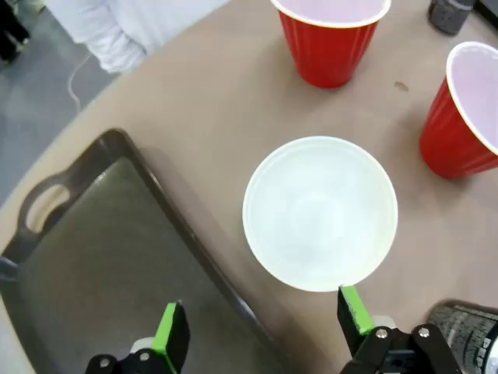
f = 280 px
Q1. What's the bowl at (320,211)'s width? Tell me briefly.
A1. Just about 112 mm.

